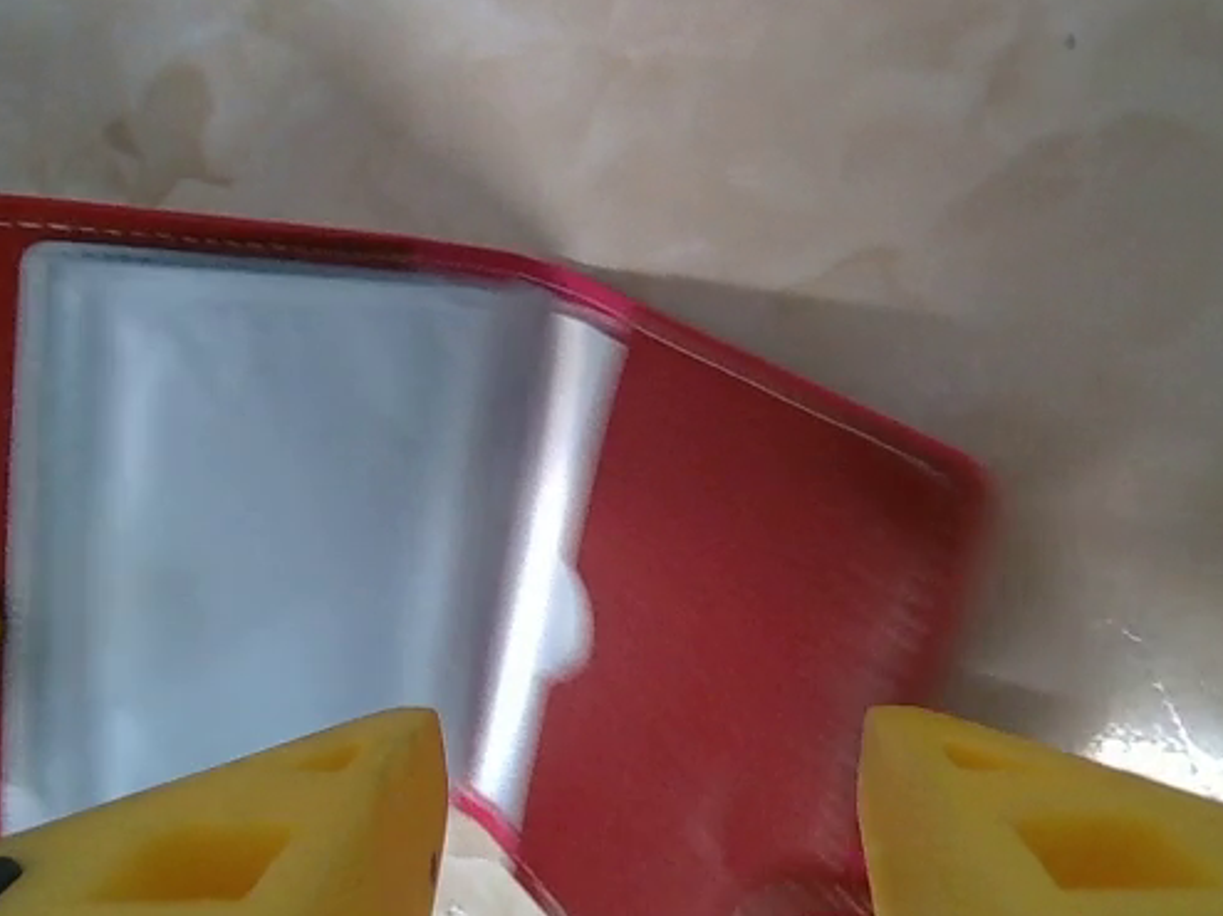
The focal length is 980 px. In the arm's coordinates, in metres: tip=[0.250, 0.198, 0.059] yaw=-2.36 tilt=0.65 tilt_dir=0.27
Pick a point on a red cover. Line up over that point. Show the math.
Red cover: at (781, 538)
Where the gripper would land: (832, 612)
Offset right in the picture ~ -0.009 m
Offset up in the picture ~ 0.008 m
Picture right, in the arm's axes = (cos(yaw), sin(yaw)) = (cos(-2.36), sin(-2.36)) = (-0.710, -0.704)
Picture up, in the arm's axes = (-sin(yaw), cos(yaw)) = (0.704, -0.710)
Move = offset right * picture right + offset up * picture up = -0.009 * (-0.710, -0.704) + 0.008 * (0.704, -0.710) = (0.012, 0.001) m
New position = tip + move = (0.250, 0.198) + (0.012, 0.001) = (0.262, 0.199) m
Distance to move = sqrt(0.012**2 + 0.001**2) = 0.012 m
Lined up to begin with (within 0.02 m)? 0.012 < 0.02, so yes
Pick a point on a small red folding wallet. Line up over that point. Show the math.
Small red folding wallet: at (276, 481)
Where the gripper would land: (832, 612)
Offset right in the picture ~ -0.069 m
Offset up in the picture ~ 0.015 m
Picture right, in the arm's axes = (cos(yaw), sin(yaw)) = (cos(-2.36), sin(-2.36)) = (-0.710, -0.704)
Picture up, in the arm's axes = (-sin(yaw), cos(yaw)) = (0.704, -0.710)
Move = offset right * picture right + offset up * picture up = -0.069 * (-0.710, -0.704) + 0.015 * (0.704, -0.710) = (0.060, 0.038) m
New position = tip + move = (0.250, 0.198) + (0.060, 0.038) = (0.310, 0.236) m
Distance to move = sqrt(0.060**2 + 0.038**2) = 0.071 m
Lined up to begin with (within 0.02 m)? 0.071 >= 0.02, so no
